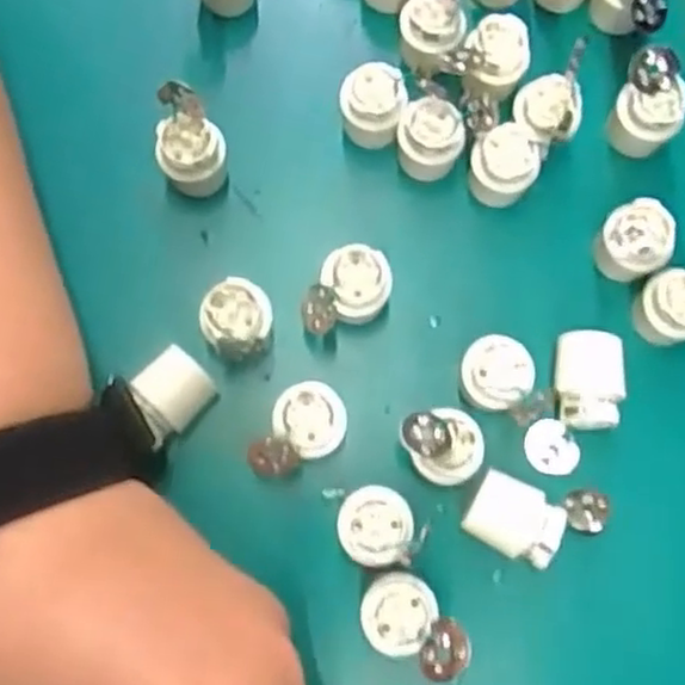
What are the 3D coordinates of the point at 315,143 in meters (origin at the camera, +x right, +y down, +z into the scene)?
(-0.009, -0.068, 0.297)

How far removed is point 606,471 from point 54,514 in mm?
178

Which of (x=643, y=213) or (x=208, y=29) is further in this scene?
(x=208, y=29)

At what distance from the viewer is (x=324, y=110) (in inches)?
11.83

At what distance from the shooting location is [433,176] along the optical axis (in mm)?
288

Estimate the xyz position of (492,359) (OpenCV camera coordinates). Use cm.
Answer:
(4.4, 0.5, 25.8)

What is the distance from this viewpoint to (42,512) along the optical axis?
8.16 inches

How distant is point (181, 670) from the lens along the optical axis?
198 millimetres

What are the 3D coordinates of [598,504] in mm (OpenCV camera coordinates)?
(78, 49, 268)

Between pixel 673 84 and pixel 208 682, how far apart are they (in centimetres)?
22.1

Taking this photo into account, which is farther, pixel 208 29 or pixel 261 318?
pixel 208 29

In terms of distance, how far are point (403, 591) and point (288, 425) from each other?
0.185ft

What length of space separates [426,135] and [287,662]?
158 mm

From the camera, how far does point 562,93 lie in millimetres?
275

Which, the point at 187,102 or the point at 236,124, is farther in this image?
the point at 236,124

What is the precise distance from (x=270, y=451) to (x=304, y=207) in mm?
88

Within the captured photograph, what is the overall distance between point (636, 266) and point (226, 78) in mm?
156

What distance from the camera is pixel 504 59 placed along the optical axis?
0.278 meters

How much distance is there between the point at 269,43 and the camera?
0.309 meters

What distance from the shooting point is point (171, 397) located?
0.261 meters

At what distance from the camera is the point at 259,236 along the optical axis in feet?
0.957
